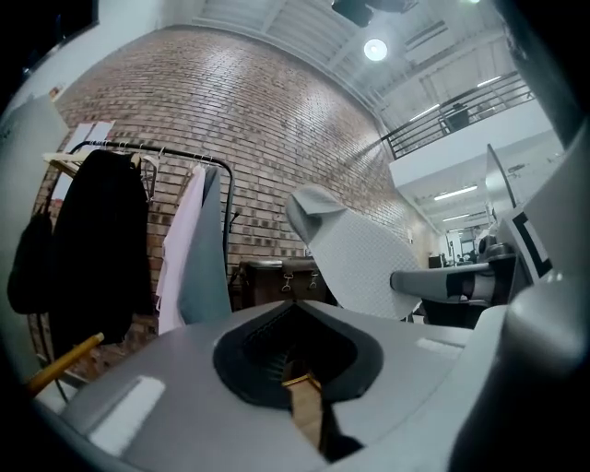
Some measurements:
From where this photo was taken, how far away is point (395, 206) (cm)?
230.9cm.
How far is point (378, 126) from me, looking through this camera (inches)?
124.3in.
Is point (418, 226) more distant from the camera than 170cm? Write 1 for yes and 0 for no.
1
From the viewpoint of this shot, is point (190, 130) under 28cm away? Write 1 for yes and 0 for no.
0
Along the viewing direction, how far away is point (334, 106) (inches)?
73.7in.
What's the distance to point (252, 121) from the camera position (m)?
0.964m.
